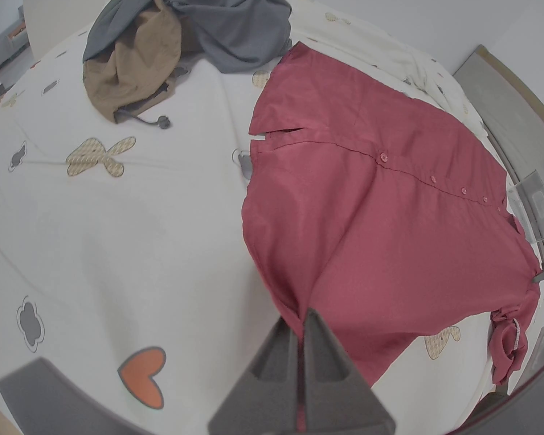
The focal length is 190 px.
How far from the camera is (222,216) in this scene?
0.149 meters

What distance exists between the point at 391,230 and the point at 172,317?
0.188 m

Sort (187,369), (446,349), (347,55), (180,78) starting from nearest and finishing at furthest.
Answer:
(187,369) < (446,349) < (180,78) < (347,55)

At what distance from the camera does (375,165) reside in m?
0.177

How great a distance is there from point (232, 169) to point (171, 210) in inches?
2.45

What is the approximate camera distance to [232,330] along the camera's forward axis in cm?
11.7

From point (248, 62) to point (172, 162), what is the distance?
0.200 meters

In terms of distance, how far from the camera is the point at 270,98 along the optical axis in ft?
0.712

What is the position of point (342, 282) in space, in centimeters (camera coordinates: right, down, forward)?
(4.9, 4.6, 12.3)

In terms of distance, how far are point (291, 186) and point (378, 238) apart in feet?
0.281

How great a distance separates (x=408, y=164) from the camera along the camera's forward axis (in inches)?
7.76

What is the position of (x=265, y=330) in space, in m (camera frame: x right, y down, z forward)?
(-0.006, 0.079, 0.121)

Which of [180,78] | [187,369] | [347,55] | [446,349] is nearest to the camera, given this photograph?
[187,369]

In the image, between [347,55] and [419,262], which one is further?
[347,55]

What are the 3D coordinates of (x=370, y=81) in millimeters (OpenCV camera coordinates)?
(182, -263, 279)

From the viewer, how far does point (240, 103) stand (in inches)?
8.24

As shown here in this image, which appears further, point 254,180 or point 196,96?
point 196,96

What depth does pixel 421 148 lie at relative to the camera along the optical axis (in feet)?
0.722

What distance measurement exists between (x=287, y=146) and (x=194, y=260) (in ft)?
0.409

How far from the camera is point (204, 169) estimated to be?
0.163 m

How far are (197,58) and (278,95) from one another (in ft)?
0.523

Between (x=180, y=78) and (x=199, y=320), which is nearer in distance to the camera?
(x=199, y=320)

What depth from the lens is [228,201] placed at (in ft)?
0.507
